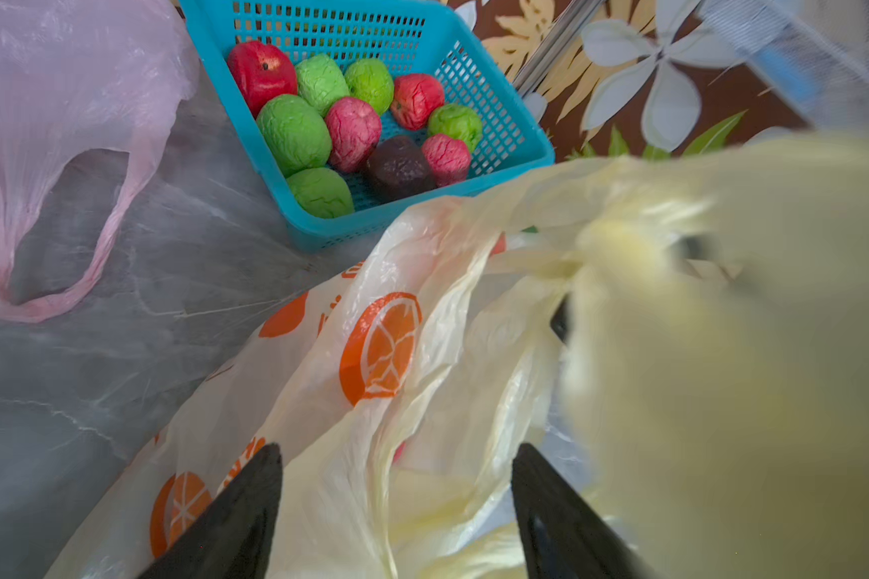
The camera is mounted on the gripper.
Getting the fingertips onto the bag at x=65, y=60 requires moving 228 millimeters to the left, 107 millimeters up and 209 millimeters forward.
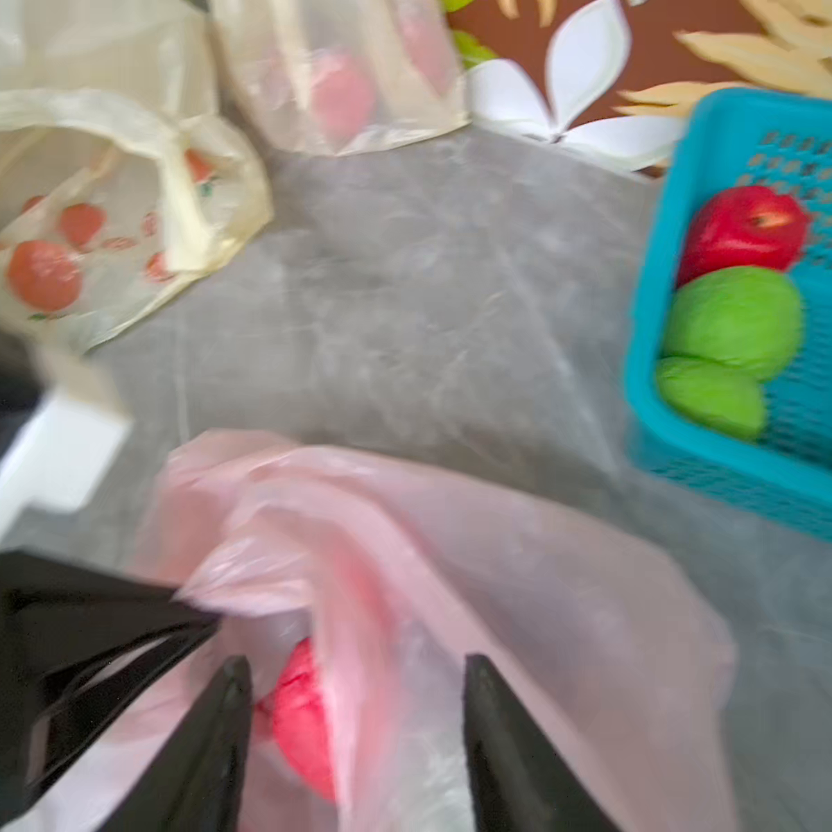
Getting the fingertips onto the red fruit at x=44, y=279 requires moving 268 millimeters to the left, 6 millimeters up and 343 millimeters forward.
